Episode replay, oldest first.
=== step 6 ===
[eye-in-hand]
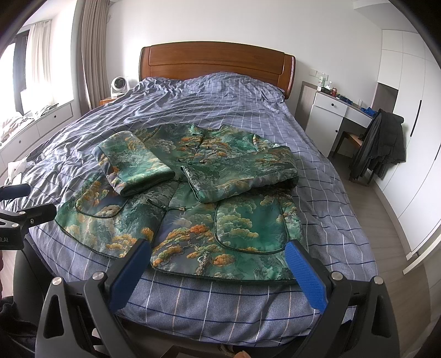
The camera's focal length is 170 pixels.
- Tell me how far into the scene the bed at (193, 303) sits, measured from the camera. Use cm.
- 22.4 centimetres
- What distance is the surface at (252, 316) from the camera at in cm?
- 21.4 centimetres
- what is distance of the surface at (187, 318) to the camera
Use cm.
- 20.7 centimetres
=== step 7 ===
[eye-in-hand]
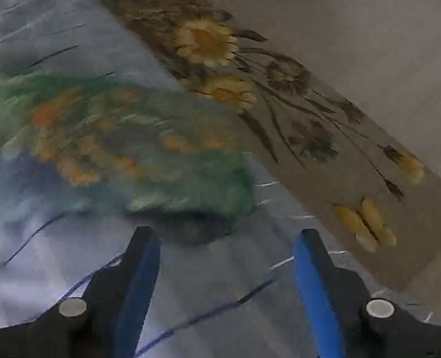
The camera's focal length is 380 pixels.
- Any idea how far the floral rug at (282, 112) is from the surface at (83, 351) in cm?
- 97.1 centimetres
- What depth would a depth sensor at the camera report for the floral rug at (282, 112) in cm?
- 99.5 centimetres
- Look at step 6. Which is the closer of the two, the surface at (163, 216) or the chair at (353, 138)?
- the surface at (163, 216)
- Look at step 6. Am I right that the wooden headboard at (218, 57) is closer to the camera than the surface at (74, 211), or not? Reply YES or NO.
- NO
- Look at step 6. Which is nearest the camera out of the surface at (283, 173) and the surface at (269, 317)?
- the surface at (269, 317)
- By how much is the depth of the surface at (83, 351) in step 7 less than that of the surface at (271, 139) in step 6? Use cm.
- 59.8 centimetres
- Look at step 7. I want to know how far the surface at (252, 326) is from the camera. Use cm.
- 17.8 centimetres
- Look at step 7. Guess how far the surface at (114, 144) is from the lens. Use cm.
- 24.4 centimetres
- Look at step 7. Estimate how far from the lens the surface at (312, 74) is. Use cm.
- 107.1 centimetres
